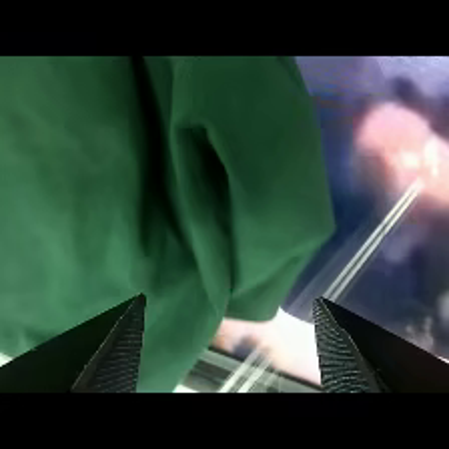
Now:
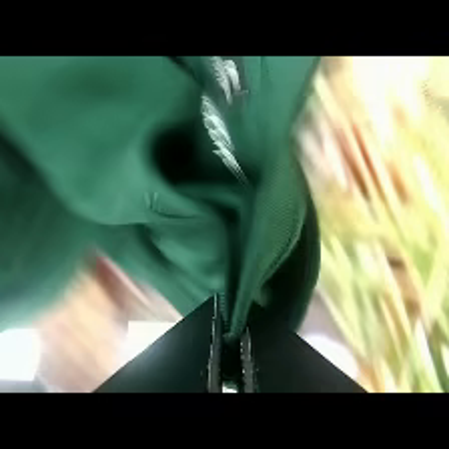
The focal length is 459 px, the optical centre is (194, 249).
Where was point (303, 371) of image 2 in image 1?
on the gripper
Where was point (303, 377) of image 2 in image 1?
on the gripper
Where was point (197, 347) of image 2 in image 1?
on the gripper
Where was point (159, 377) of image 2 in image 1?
on the gripper
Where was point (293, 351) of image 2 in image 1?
on the gripper
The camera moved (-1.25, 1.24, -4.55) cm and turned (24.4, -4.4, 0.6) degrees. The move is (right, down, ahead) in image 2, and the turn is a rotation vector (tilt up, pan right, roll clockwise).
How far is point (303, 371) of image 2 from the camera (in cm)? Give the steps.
In image 1: it moves with the camera, so can't triangulate
Depth ≈ 11.1 cm
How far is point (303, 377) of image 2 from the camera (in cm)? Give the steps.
In image 1: it moves with the camera, so can't triangulate
Depth ≈ 10.9 cm
